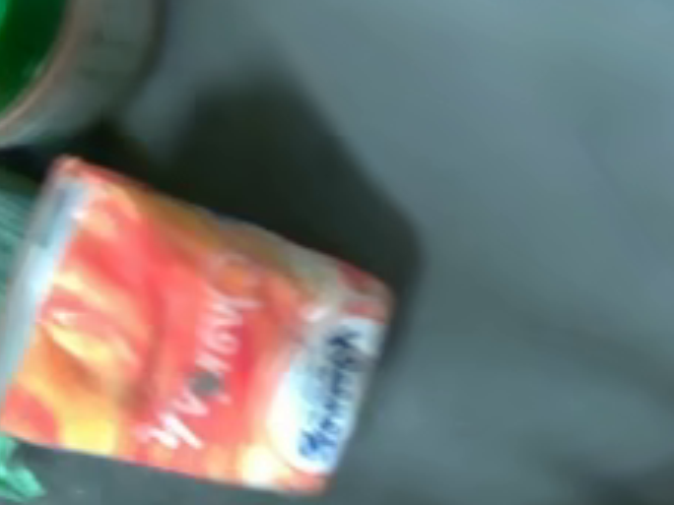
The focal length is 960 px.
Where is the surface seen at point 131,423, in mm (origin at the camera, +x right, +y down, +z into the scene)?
(-40, 34, 188)

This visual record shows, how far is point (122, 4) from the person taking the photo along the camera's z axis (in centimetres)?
19.5

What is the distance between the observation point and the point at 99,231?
0.18 metres

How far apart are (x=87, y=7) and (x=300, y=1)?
0.06 m

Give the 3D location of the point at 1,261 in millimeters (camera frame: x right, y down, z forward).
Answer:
(-70, 2, 204)

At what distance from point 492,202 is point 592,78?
3.7 cm

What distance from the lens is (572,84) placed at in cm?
22.5

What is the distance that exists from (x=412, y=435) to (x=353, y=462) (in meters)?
0.02

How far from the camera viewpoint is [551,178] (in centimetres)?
22.7

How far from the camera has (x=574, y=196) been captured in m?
0.23

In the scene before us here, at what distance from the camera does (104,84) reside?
203 mm

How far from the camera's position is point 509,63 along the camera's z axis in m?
0.23

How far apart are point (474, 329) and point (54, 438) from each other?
10.1 centimetres

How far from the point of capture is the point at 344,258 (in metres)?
0.23

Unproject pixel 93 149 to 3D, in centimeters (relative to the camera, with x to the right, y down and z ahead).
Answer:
(-5.7, -2.4, 23.2)

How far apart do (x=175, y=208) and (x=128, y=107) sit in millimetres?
49

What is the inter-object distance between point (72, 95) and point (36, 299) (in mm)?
40

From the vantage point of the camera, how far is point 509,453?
23.5 cm
